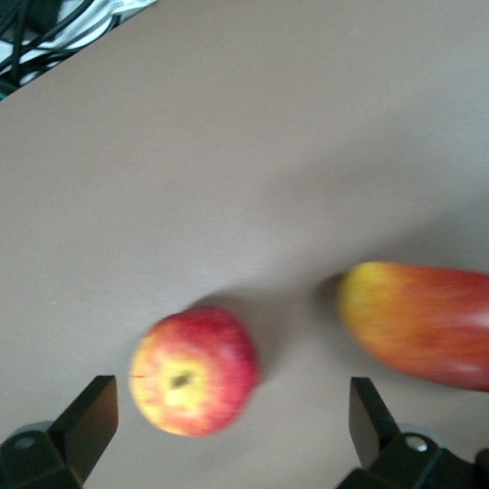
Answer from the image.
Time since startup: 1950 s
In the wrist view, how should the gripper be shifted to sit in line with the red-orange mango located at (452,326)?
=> 0.109m to the right and 0.020m up.
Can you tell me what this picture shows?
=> It shows a red and yellow apple and a red-orange mango on a plain light grey surface, with your gripper fingers at the bottom edge.
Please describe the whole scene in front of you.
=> A red and yellow apple sits on a smooth grey surface near my gripper fingers, and a larger red-orange mango lies to the right, partly cut off by the edge of the view. Dark and light cables show beyond the surface in the top left corner. The rest of the surface is mostly bare, with soft shadows around the fruit.
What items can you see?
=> An apple, a mango, and some cables.
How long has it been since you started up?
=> It has been 1950 seconds since I started up.
